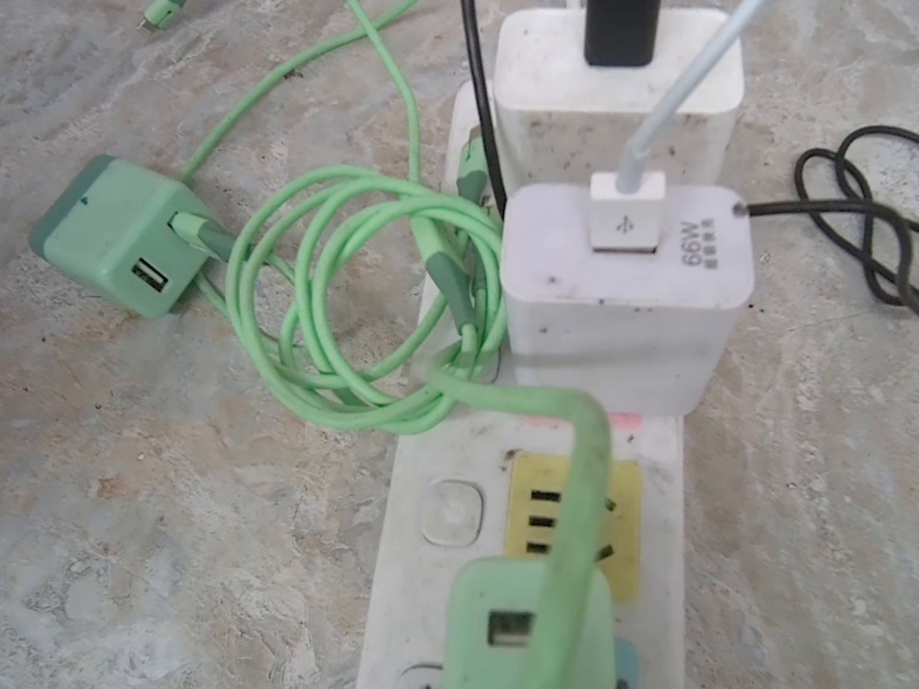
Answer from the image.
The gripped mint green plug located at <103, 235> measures 5.1 centimeters across.
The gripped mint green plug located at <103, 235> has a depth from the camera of 19.3 centimeters.
